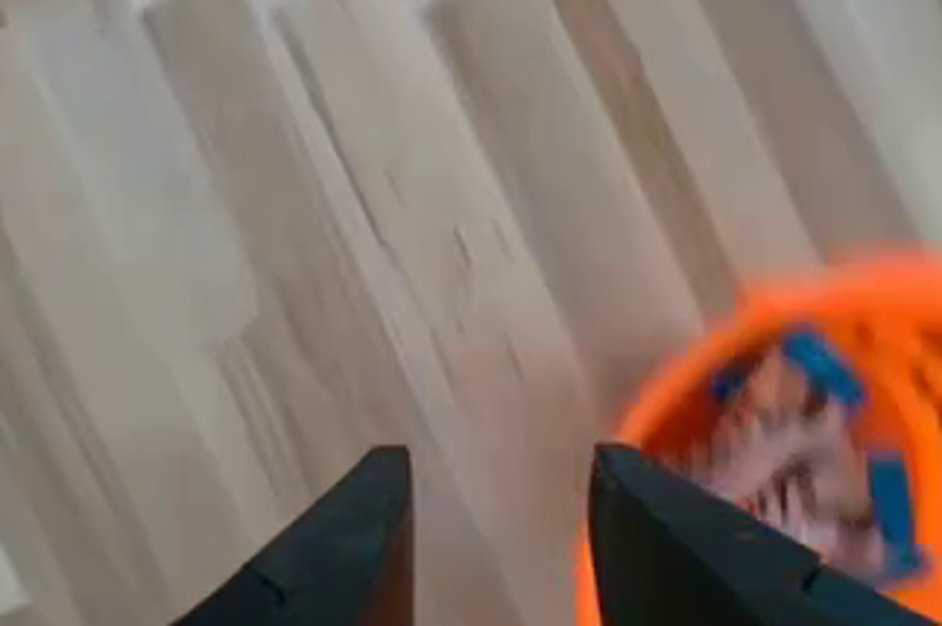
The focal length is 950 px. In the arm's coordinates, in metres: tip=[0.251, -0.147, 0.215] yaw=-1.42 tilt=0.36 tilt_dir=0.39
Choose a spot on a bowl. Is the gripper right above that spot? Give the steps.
Bowl: at (934, 498)
Spot straight below the gripper: (515, 369)
Gap right in the picture ≈ 0.135 m
Gap up in the picture ≈ -0.040 m
Picture right, in the arm's axes = (cos(yaw), sin(yaw)) = (cos(-1.42), sin(-1.42)) = (0.150, -0.989)
Picture up, in the arm's axes = (-sin(yaw), cos(yaw)) = (0.989, 0.150)
Move = gap right × picture right + gap up × picture up = 0.135 × (0.150, -0.989) + (-0.040) × (0.989, 0.150) = (-0.019, -0.140) m
New position = tip + move = (0.251, -0.147) + (-0.019, -0.140) = (0.232, -0.287) m
Distance to move = √((-0.019)² + (-0.140)²) = 0.141 m
Lined up (within 0.02 m)? 0.141 ≥ 0.02, so no
